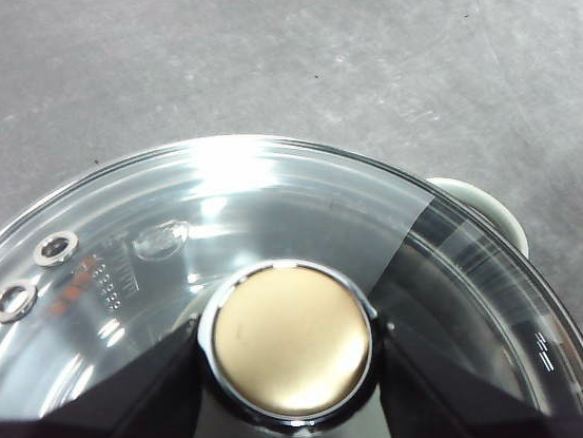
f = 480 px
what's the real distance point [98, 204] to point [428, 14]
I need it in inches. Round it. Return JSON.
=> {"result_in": 20}
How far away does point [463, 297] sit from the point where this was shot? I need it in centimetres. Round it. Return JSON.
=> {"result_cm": 21}
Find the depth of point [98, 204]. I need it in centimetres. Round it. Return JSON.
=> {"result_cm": 20}
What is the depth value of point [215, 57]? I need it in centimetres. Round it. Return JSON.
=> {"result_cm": 49}
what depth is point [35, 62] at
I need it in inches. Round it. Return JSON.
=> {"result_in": 18}
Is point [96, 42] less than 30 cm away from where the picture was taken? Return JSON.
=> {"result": false}
